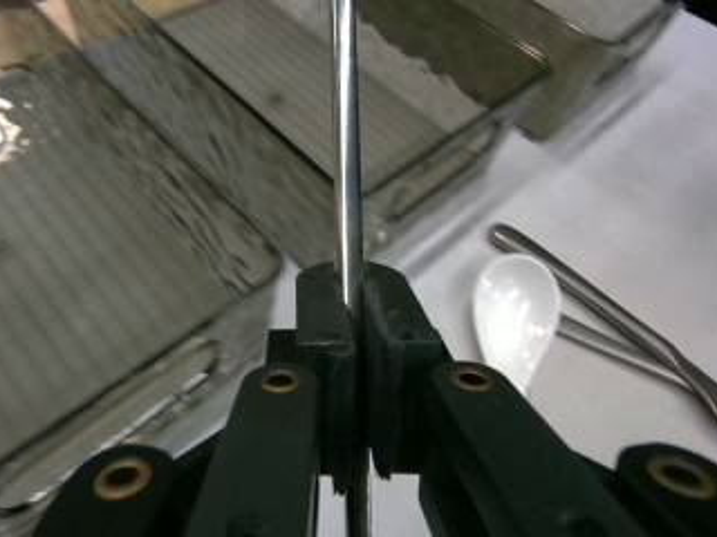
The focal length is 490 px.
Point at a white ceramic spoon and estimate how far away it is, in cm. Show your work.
Location: (516, 296)
Edge pixels: (473, 299), (552, 336)
Apparent size = √((552 - 473)² + (336 - 299)²) = 87 px
True size ≈ 4.5 cm
Distance = focal length · true size / apparent size = 490 · 4.5 / 87 = 25.3 cm
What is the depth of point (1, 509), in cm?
14.5
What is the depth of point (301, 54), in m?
0.353
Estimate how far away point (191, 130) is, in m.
0.267
